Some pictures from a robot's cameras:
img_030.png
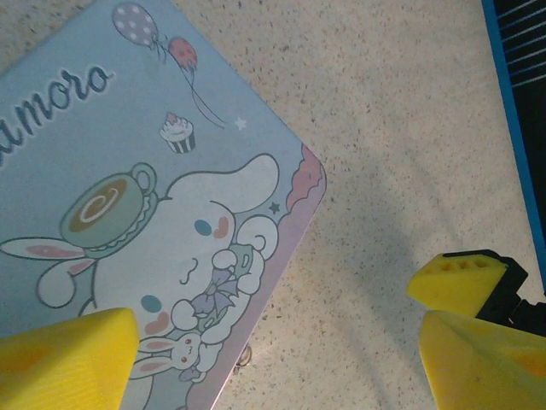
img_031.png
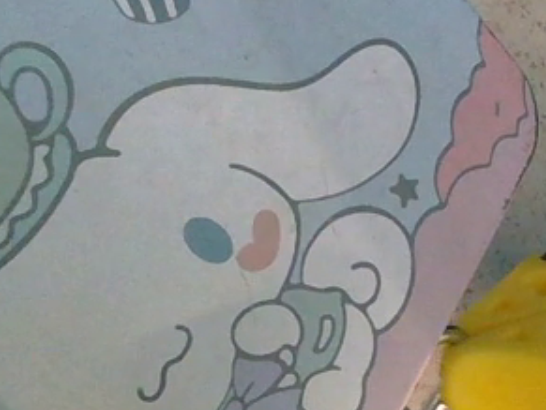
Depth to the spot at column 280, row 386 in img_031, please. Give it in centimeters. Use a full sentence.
The camera's distance to the spot at column 280, row 386 in img_031 comes out to 11.2 centimetres.
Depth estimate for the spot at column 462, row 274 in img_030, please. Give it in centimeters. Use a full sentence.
Seen from the camera, the spot at column 462, row 274 in img_030 lies at a depth of 22.3 centimetres.
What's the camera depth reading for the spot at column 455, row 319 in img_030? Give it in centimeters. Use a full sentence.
The spot at column 455, row 319 in img_030 lies at roughly 8.1 centimetres from the camera.
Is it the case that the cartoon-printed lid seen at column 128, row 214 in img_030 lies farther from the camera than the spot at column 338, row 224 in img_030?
No.
